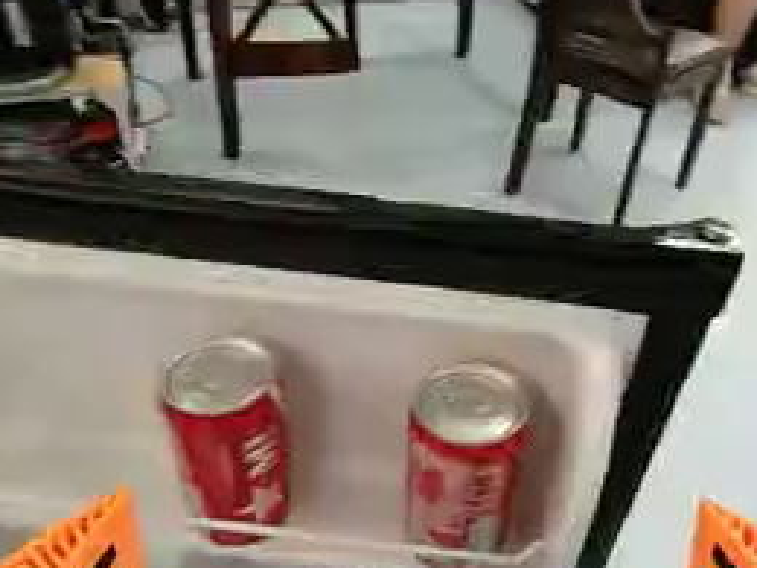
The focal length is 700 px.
Does the red can @ column 225, row 406 fit in 1 inch of space side to side?
A: Yes
B: No
B: No
Tell me the actual length of the red can @ column 225, row 406.
A: 3.6 inches
B: 2.3 inches
C: 1.5 inches
D: 5.6 inches
A: 3.6 inches
